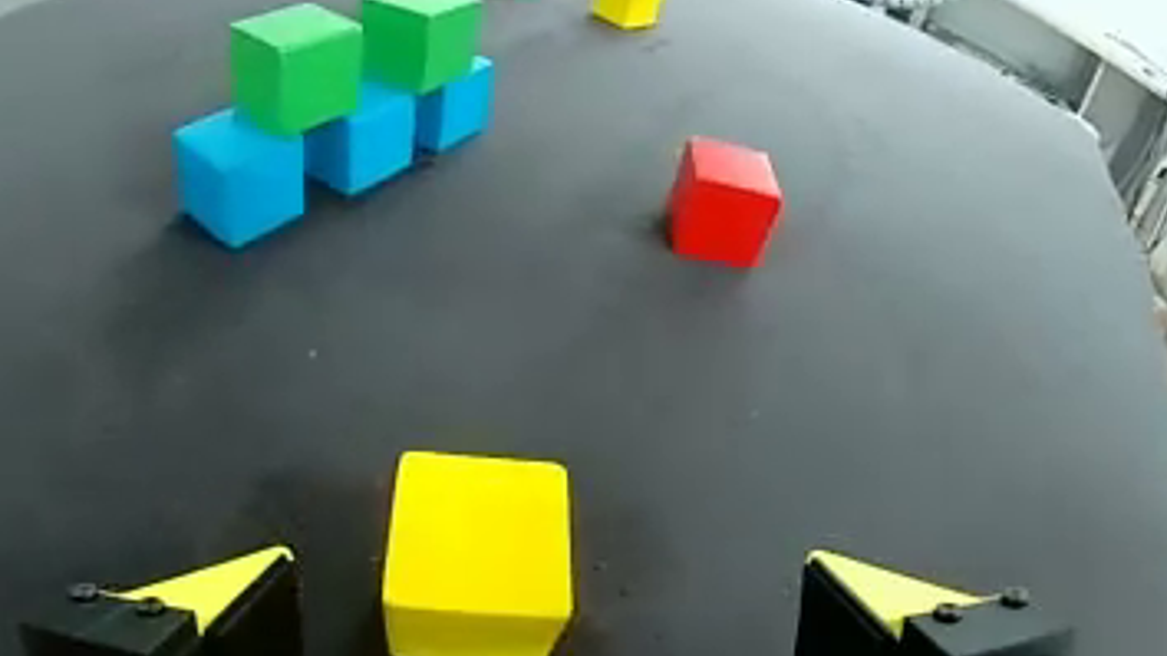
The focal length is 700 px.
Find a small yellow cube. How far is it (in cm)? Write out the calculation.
Location: (479, 548)
Edge pixels: (384, 556), (572, 569)
Apparent span = √((572 − 384)² + (569 − 556)²) = 188 px
Actual span ≈ 3.1 cm
Distance from the camera = focal length × actual span ÷ apparent span = 700 × 3.1 ÷ 188 = 11.5 cm
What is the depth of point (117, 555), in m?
0.119
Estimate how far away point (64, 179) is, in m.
0.207
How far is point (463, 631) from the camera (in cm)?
10.7
